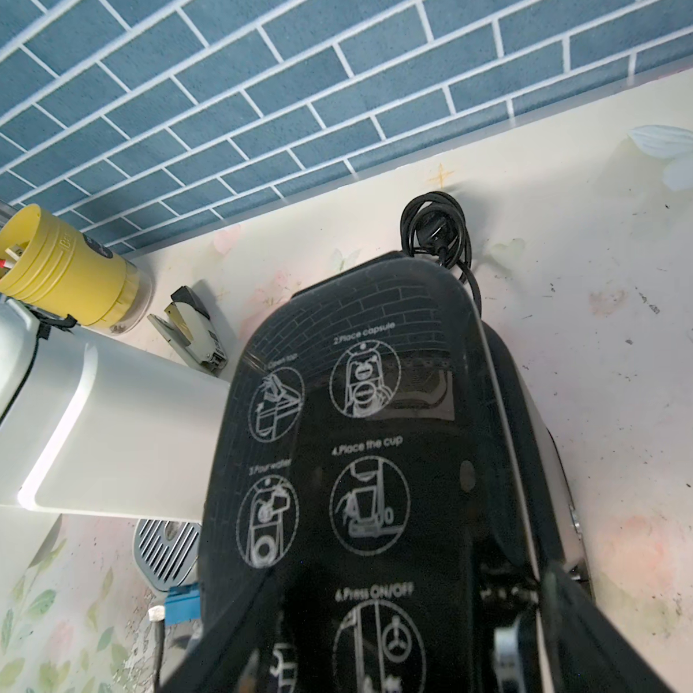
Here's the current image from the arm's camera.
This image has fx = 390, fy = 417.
delta to the black coffee machine at pixel 391,561 (gripper frame): Left by 2 mm / up by 11 mm / back by 3 mm.
